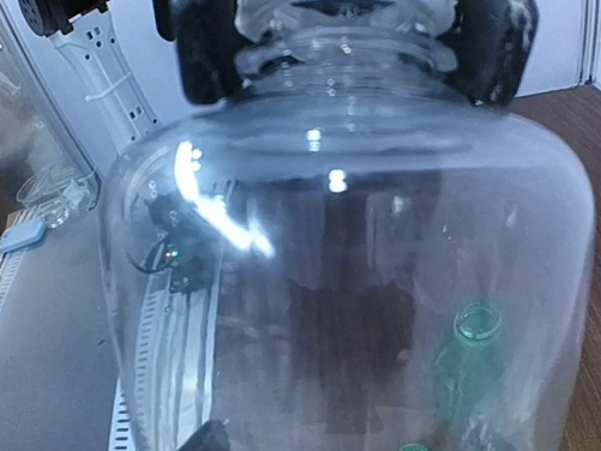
(1) How far off is the surface at (43, 392) from whoever took this picture?
Solution: 45.3 cm
(2) The surface at (22, 49) closer than 100 cm to the lens? (yes/no)
Solution: yes
(3) Say the depth of the surface at (66, 59).
Solution: 36.9 cm
